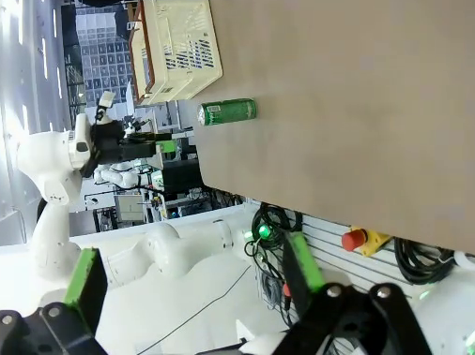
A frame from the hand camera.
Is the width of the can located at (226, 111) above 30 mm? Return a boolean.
True
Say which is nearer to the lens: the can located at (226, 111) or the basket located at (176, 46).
The can.
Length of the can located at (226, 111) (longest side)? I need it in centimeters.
Approx. 14.0 cm.
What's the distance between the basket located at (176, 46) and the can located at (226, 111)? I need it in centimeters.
Approx. 29.5 cm.
